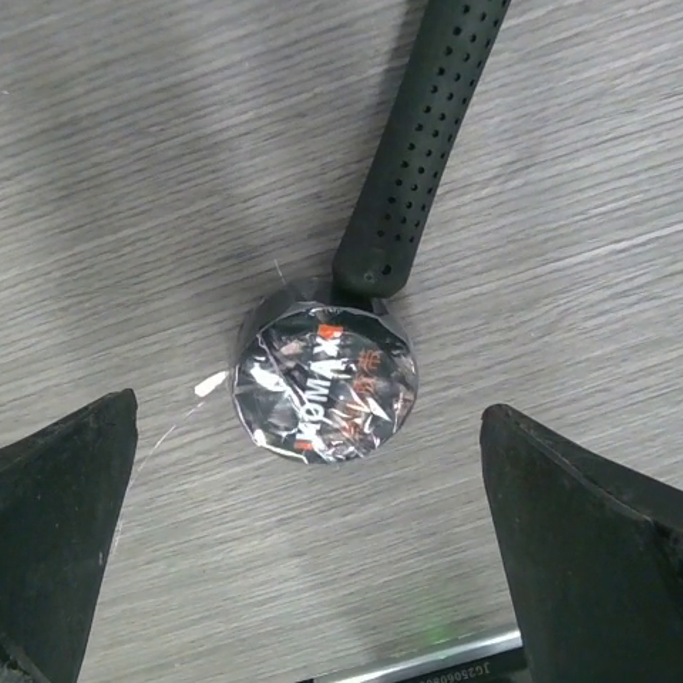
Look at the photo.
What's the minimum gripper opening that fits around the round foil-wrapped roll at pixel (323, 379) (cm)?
Looks like 5.2 centimeters.
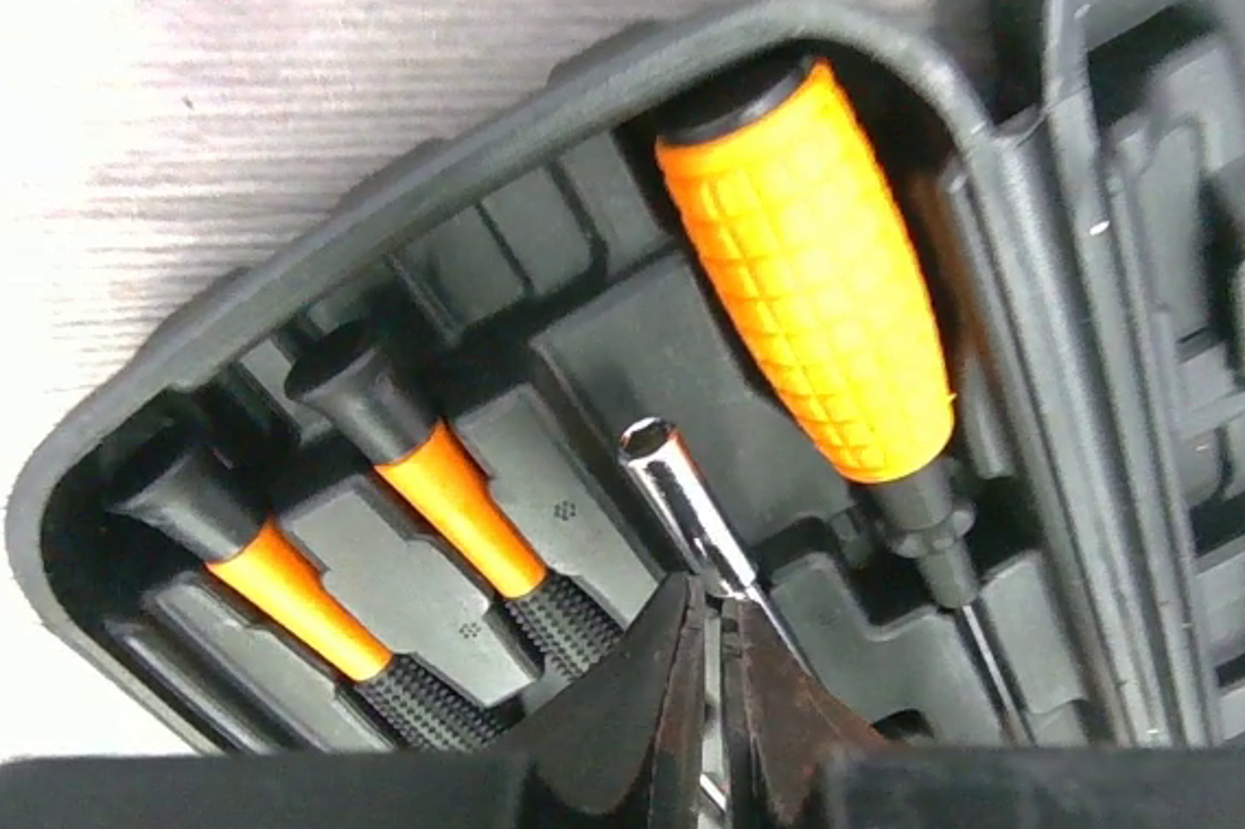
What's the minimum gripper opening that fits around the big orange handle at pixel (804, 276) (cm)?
Looks like 2.7 centimeters.
